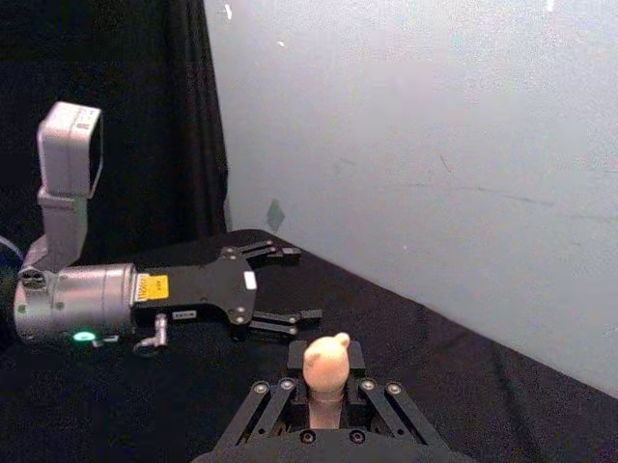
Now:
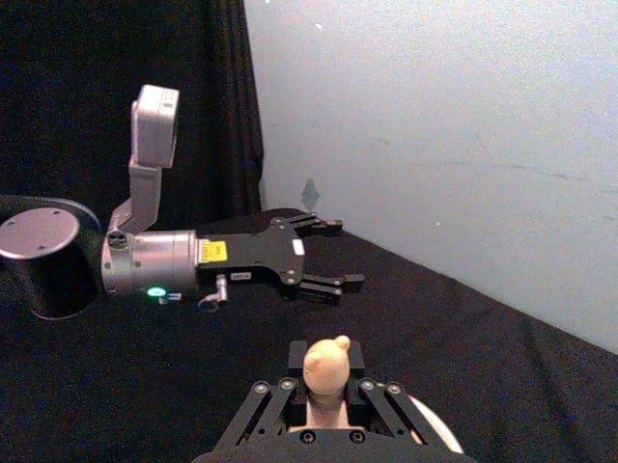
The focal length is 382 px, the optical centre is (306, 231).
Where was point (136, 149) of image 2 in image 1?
[45, 176]
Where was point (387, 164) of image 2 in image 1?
[352, 185]
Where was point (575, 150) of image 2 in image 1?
[539, 174]
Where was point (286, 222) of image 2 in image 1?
[238, 251]
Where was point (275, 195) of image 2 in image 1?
[240, 215]
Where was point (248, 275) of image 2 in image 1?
[193, 313]
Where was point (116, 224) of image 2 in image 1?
[31, 261]
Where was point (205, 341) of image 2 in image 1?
[151, 384]
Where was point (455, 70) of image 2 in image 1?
[418, 90]
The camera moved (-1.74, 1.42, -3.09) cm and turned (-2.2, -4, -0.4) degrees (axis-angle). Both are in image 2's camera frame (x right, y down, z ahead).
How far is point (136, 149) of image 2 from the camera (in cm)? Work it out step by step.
Match in image 1: (45, 176)
Lens distortion: small
Without the rotation = (45, 176) rotated by (2.2, 4, 0.4) degrees = (81, 162)
Disparity in x = 81 - 136 = -55 px
Pixels from centre = 81 - 306 = -225 px
Depth = (focal length * move right - pixels from centre * move ahead) / disparity = (382 * (-1.74) - (-225) * (-3.09)) / (-55) = (-664.68 - 695.25) / (-55) = -1359.93 / (-55) = 24.7 cm
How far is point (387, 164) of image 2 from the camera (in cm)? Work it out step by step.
Match in image 1: (352, 185)
Lens distortion: small
Without the rotation = (352, 185) rotated by (2.2, 4, 0.4) degrees = (380, 170)
Disparity in x = 380 - 387 = -7 px, too small to triangulate
Estimated depth ~ 62.0 cm
